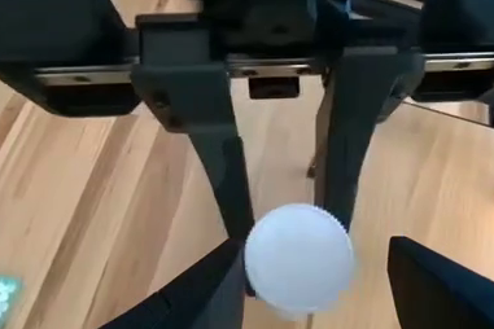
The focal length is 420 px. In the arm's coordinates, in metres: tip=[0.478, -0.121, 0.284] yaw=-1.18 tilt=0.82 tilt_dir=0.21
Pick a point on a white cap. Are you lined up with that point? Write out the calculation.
White cap: pixel (297, 257)
Spot straight below the gripper: (325, 254)
Gap right in the picture ≈ -0.009 m
Gap up in the picture ≈ -0.003 m
Picture right, in the arm's axes = (cos(yaw), sin(yaw)) = (cos(-1.18), sin(-1.18)) = (0.381, -0.925)
Picture up, in the arm's axes = (-sin(yaw), cos(yaw)) = (0.925, 0.381)
Move = gap right × picture right + gap up × picture up = -0.009 × (0.381, -0.925) + (-0.003) × (0.925, 0.381) = (-0.006, 0.007) m
Goal = tip + move = (0.478, -0.121) + (-0.006, 0.007) = (0.472, -0.114) m
Distance to move = √((-0.006)² + 0.007²) = 0.009 m
Lined up (within 0.02 m)? 0.009 < 0.02, so yes
